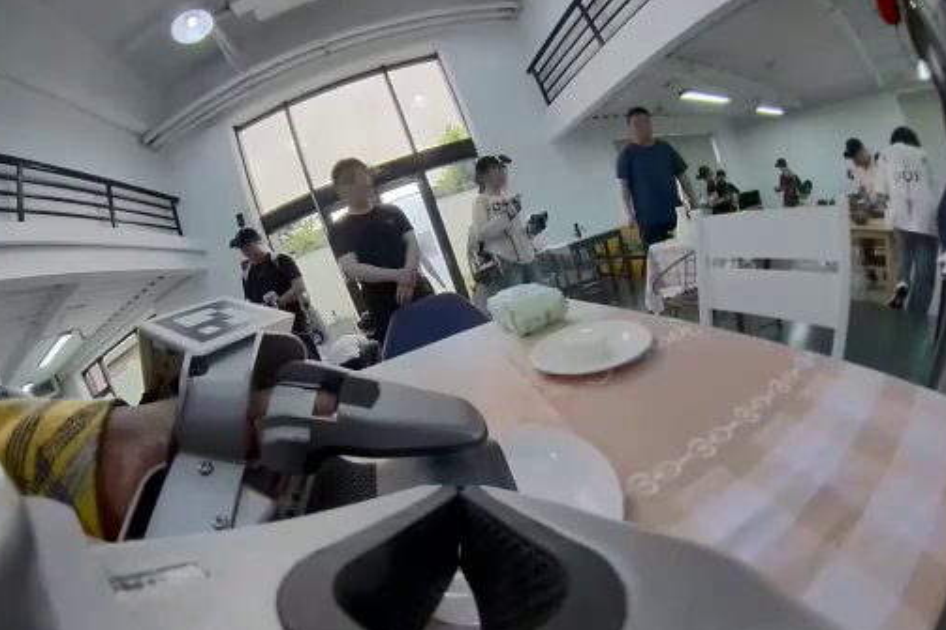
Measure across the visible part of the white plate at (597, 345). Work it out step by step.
Real size ~ 14.5 cm
Edges: (530, 356), (651, 339)
Size in pixels = sqrt((651 - 530)**2 + (356 - 339)**2) = 122 px
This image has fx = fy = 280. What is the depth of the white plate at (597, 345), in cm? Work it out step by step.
Distance = focal length * real size / size in pixels = 280 * 14.5 / 122 = 33.3 cm
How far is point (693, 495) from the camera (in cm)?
12.0
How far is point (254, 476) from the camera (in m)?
0.100
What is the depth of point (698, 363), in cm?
22.6
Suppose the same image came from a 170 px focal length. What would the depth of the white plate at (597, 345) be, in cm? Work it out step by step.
Distance = focal length * real size / size in pixels = 170 * 14.5 / 122 = 20.2 cm
